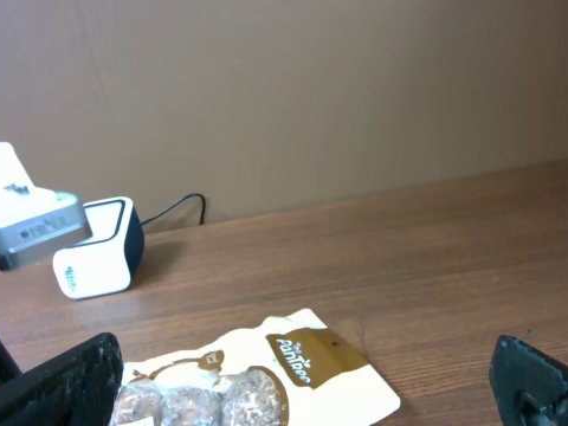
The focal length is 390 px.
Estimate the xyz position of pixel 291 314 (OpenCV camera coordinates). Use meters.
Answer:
(0.009, 0.105, 0.399)

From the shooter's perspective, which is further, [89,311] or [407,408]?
[89,311]

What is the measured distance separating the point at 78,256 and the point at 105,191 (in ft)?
0.560

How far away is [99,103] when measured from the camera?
572 millimetres

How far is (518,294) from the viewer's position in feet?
1.179

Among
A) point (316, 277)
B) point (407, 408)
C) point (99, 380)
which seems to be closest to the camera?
point (99, 380)

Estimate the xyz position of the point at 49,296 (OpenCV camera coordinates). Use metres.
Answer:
(-0.312, 0.111, 0.527)

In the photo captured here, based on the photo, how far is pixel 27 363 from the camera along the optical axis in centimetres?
41.0

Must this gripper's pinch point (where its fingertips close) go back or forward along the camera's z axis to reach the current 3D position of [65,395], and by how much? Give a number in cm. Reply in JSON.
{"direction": "back", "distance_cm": 1.8}

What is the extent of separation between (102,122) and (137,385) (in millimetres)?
412

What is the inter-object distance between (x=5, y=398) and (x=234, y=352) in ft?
0.949

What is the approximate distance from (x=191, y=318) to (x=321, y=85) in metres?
0.370

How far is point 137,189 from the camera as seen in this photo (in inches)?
24.74

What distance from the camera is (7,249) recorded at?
0.567 ft

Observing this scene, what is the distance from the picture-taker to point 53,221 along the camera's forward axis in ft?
0.609

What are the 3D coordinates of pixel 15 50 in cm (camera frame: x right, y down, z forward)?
(-36.5, -22.2, 54.1)

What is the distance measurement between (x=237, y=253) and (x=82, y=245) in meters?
0.194

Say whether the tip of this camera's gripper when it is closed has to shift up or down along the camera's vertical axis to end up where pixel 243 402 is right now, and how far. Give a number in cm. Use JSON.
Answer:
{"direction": "down", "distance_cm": 10.3}

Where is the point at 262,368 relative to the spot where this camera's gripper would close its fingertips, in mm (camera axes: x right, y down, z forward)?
(-22, 87, 206)

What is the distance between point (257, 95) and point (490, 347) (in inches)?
17.35

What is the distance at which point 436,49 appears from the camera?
54.6 centimetres

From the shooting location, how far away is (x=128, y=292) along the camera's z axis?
498mm

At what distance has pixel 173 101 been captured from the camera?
0.572 meters

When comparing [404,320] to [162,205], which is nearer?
[404,320]

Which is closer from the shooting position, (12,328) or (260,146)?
(12,328)

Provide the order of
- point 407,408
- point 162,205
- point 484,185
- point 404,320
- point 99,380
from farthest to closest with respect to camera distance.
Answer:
point 162,205
point 484,185
point 404,320
point 407,408
point 99,380

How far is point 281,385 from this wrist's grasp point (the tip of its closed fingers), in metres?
0.210
